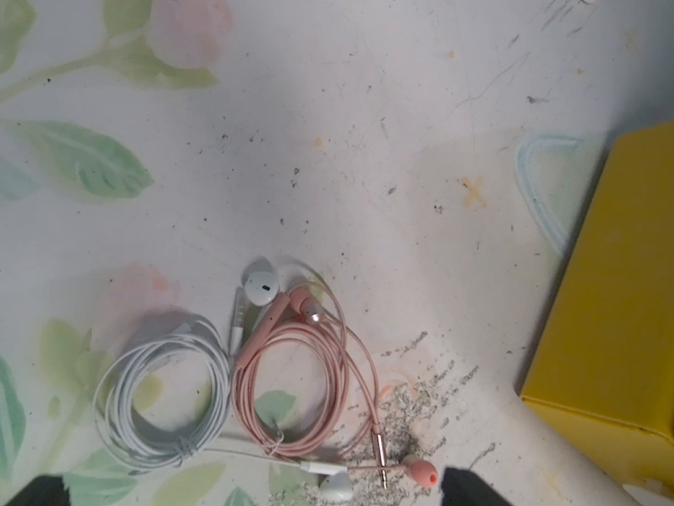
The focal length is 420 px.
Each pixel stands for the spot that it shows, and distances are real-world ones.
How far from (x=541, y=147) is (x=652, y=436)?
0.172 meters

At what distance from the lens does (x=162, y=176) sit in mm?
178

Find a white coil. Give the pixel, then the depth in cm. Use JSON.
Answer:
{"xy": [120, 411], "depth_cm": 16.0}

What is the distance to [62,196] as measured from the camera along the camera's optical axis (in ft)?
0.509

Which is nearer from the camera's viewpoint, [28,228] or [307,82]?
[28,228]

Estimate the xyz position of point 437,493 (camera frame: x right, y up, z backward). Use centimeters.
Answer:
(5.3, -12.8, -25.6)

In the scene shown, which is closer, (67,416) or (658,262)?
(67,416)

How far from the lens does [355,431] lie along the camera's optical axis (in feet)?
0.749

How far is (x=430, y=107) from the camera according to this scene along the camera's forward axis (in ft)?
0.878

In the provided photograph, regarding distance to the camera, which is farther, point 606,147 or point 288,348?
point 606,147

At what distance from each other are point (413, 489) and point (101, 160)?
0.754ft

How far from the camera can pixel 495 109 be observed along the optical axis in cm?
29.8

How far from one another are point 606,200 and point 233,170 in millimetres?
260

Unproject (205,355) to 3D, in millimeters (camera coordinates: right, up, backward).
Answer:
(-60, -43, -181)

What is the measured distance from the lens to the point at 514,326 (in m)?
0.297

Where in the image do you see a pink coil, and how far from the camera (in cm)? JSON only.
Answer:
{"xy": [305, 340], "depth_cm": 21.4}

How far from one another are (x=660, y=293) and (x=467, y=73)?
156 mm

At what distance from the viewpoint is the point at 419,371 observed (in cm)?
25.3

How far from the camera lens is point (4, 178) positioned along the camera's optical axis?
14.3 centimetres
